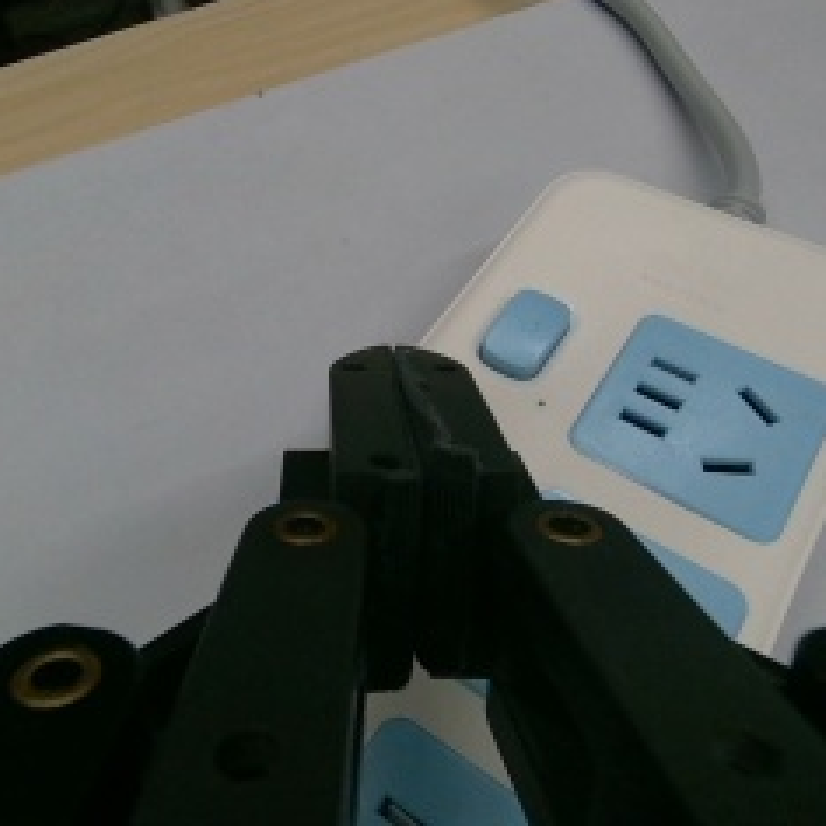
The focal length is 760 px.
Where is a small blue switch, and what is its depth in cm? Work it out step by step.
Pixel: (523, 334)
Edges: (497, 315), (552, 352)
Size in the image = sqrt((552 - 497)^2 + (352 - 315)^2) = 66 px
Actual size ≈ 1.2 cm
Depth = focal length * actual size / size in the image = 760 * 1.2 / 66 = 13.8 cm
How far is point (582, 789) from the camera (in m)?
0.061
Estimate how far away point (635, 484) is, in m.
0.119
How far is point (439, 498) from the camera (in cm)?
8.0
